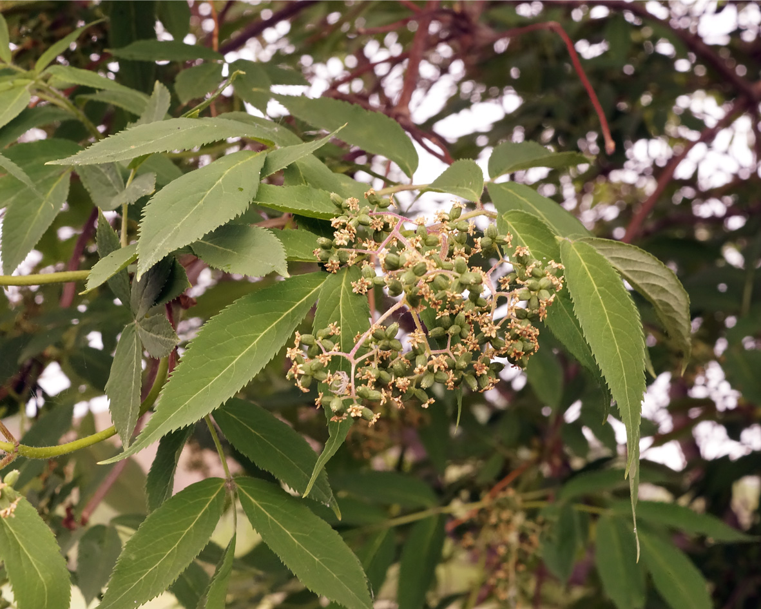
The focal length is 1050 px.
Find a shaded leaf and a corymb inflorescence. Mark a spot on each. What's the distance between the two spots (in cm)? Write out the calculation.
Shaded leaf: pixel (230, 355), depth ≈ 35.8 cm
Corymb inflorescence: pixel (433, 305), depth ≈ 36.1 cm
Offset in the image plane ≈ 7.2 cm
Depth offset = 36.1 − 35.8 = 0.3 cm
Total distance = √(offset in the image plane² + depth offset²) = √(7.2² + 0.3²) = 7.2 cm
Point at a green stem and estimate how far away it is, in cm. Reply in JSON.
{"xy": [218, 446], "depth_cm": 42.5}
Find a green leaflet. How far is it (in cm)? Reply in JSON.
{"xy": [610, 338], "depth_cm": 36.4}
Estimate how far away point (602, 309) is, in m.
0.371
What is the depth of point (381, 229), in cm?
38.0
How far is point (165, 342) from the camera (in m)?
0.380
